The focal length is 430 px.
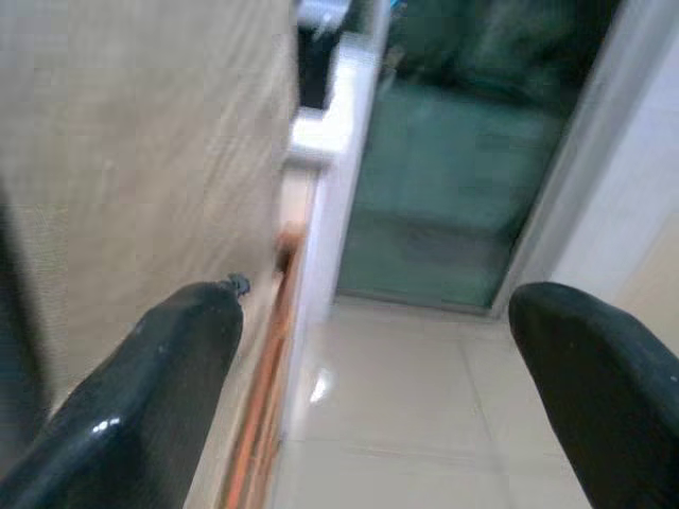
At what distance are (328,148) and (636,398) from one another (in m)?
0.634

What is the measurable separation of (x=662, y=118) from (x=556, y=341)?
121.5cm

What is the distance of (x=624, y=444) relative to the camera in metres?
0.064

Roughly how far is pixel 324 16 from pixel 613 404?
2.363ft

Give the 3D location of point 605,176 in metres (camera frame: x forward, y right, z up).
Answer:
(1.083, 0.670, 0.207)

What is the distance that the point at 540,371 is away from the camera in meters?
0.087

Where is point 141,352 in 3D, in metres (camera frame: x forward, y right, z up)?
(0.066, -0.031, -0.015)

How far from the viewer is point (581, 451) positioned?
0.074 metres

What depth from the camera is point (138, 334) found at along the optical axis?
0.227 ft

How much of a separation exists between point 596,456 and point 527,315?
0.101 ft

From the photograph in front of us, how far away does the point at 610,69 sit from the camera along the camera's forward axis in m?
1.062

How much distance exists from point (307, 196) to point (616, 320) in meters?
0.663

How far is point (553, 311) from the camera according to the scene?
0.279ft

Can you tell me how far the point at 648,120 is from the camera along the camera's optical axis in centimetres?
100.8

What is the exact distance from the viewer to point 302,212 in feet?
2.392

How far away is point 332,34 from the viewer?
676 millimetres

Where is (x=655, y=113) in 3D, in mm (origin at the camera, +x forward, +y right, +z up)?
(999, 736, 339)
